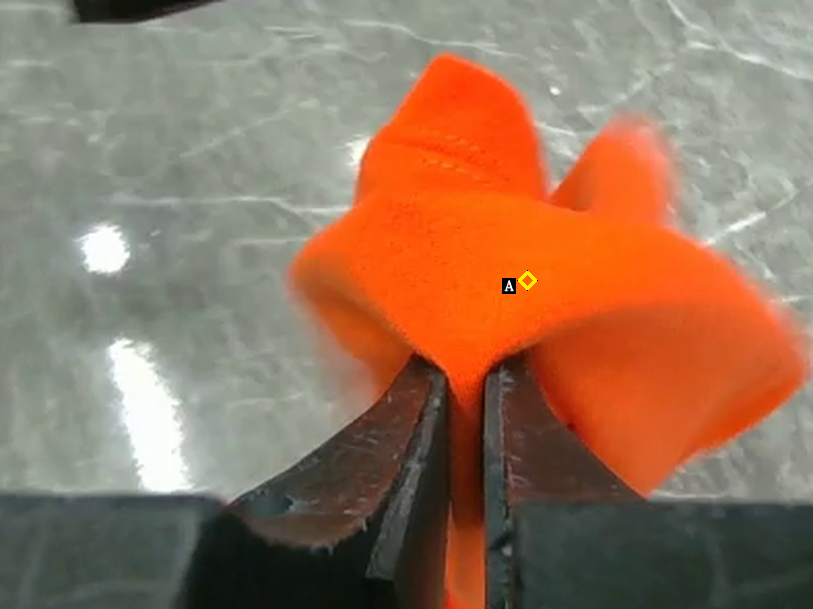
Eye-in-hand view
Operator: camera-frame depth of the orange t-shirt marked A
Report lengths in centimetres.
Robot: Roughly 14.3 centimeters.
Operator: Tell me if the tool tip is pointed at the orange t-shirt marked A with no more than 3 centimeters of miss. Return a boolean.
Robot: True
